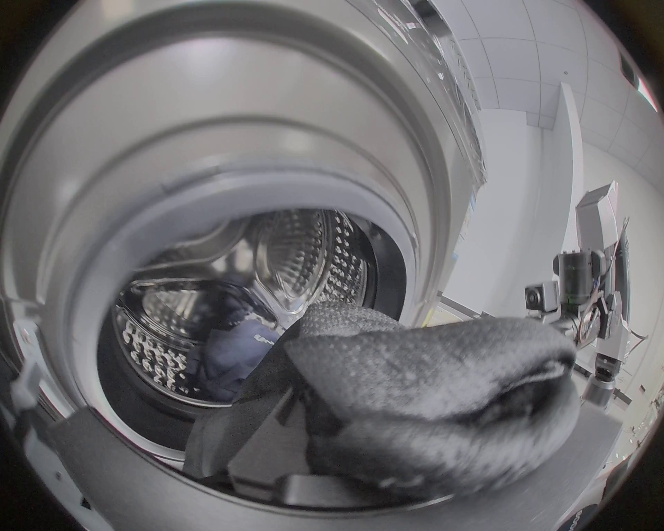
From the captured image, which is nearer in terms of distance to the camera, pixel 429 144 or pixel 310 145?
pixel 310 145

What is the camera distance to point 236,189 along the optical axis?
0.060m

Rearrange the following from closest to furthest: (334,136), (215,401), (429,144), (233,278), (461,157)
(334,136) → (429,144) → (461,157) → (215,401) → (233,278)

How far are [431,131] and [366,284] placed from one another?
0.665 ft

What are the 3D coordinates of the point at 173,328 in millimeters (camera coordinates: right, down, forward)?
(-375, 150, 326)

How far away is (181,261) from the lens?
0.916 ft

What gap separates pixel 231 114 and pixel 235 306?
0.459 meters

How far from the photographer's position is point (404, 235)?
5.59 inches

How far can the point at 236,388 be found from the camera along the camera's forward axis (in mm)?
225

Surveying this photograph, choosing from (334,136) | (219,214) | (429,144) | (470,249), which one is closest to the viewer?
(219,214)

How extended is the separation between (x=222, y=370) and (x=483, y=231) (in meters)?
2.656

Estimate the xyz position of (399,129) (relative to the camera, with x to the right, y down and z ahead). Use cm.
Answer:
(4.7, -9.5, 10.3)

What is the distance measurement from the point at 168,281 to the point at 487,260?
2.707m

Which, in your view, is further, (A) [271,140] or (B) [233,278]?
(B) [233,278]

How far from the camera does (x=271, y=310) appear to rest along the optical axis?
1.464 feet

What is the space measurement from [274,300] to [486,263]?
246.4cm

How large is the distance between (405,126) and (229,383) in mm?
375

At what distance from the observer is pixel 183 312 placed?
33.8 cm

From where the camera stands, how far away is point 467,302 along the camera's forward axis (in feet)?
6.419

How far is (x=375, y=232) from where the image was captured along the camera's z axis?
0.460 ft

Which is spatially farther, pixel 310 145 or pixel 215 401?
pixel 215 401

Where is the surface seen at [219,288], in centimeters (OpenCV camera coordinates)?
(-24.1, 5.1, 34.5)

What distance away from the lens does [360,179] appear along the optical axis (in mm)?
101
